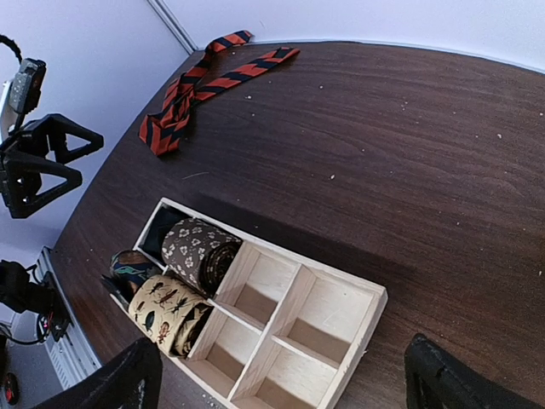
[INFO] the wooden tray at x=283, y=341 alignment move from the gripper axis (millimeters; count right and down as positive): [4, 127]
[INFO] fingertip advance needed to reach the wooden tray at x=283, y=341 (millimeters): 111
